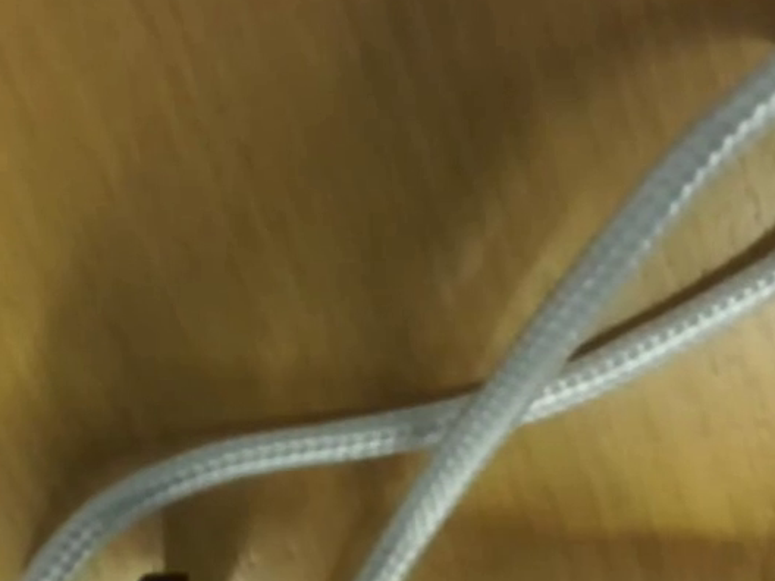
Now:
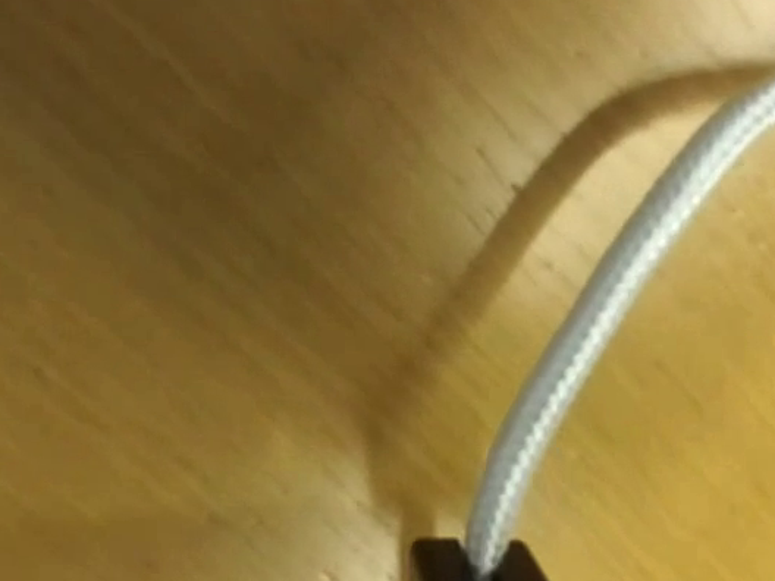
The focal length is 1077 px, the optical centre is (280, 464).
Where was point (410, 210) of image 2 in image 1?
out of view
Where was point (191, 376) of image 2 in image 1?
out of view
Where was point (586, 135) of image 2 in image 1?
out of view
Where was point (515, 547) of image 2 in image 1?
on the gripper
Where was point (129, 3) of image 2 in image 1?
out of view
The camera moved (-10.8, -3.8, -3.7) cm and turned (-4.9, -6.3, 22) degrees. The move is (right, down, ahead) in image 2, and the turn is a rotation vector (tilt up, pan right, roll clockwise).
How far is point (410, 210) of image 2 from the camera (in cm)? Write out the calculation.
In image 1: out of view, so can't triangulate
Depth: about 17.7 cm
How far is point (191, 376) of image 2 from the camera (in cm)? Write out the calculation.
In image 1: out of view, so can't triangulate
Depth: about 18.7 cm
